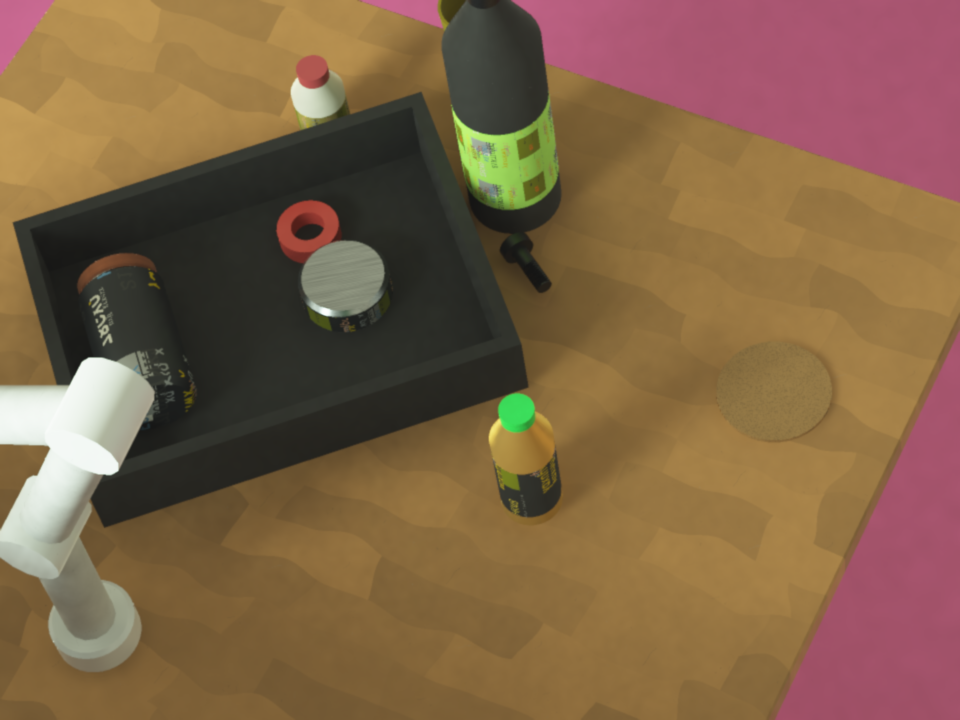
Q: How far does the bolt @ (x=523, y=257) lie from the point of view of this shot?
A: approx. 2.34m
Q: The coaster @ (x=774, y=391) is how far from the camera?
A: approx. 2.26m
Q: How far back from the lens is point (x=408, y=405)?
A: approx. 2.26m
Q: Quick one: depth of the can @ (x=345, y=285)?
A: approx. 2.33m
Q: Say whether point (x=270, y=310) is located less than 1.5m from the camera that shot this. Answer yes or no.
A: no
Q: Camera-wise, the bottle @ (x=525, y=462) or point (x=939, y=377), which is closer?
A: the bottle @ (x=525, y=462)
